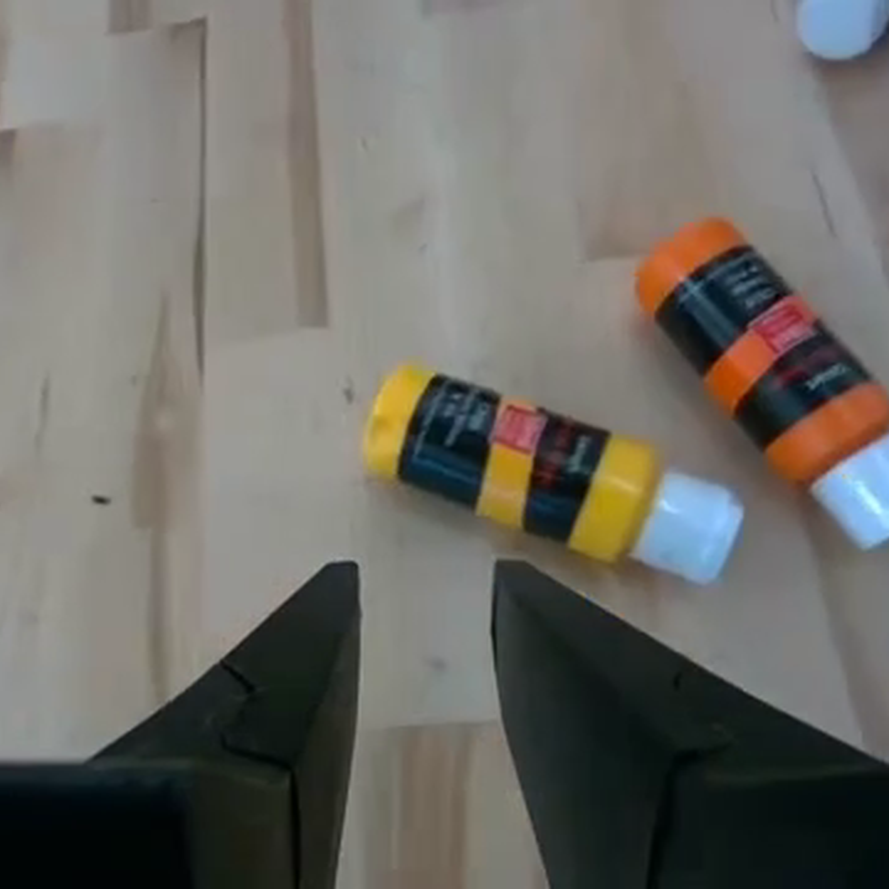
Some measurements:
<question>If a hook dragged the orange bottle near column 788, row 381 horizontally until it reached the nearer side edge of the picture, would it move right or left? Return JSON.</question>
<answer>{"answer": "right"}</answer>
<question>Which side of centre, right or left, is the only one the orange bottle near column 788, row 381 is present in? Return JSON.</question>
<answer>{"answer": "right"}</answer>
